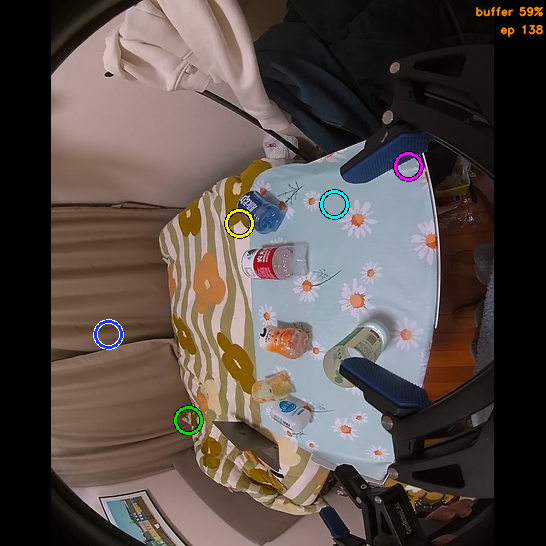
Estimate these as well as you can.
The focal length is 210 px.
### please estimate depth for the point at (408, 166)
25.5cm

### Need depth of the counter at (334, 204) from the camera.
35.3cm

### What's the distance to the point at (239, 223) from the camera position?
65.2cm

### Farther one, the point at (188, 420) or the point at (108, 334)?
the point at (188, 420)

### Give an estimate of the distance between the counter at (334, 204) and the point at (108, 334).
154.1cm

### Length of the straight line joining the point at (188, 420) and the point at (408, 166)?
212.8cm

